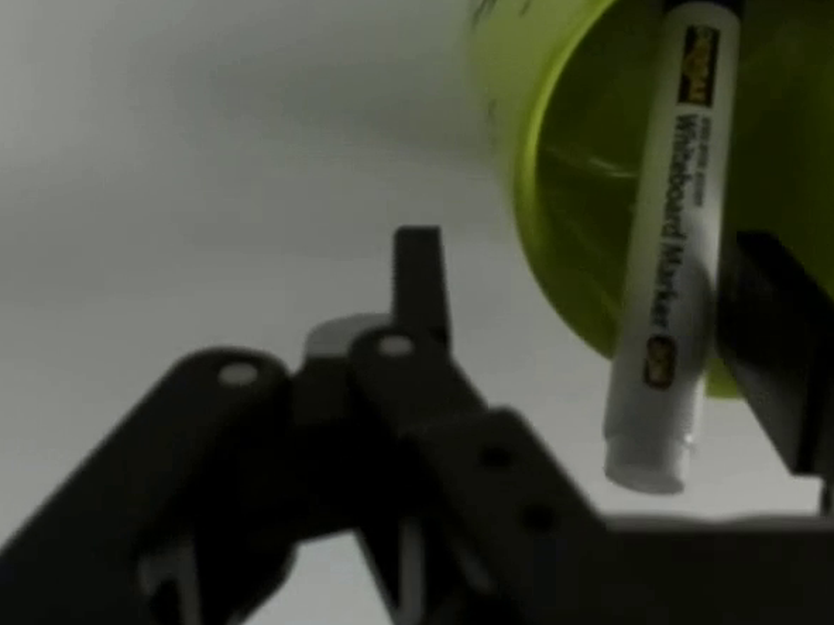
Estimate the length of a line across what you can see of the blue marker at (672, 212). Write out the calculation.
Physical span ≈ 1.4 cm
Edge pixels: (636, 207), (722, 220)
Apparent span = sqrt((722 - 636)^2 + (220 - 207)^2) = 87 px
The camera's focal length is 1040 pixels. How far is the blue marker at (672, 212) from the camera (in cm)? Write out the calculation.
Distance = focal length * physical span / apparent span = 1040 * 1.4 / 87 = 16.7 cm
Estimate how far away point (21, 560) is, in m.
0.089
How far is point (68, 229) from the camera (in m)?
0.265
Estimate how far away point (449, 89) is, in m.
0.255
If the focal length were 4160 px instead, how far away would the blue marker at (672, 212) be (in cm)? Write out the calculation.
Distance = focal length * physical span / apparent span = 4160 * 1.4 / 87 = 66.9 cm
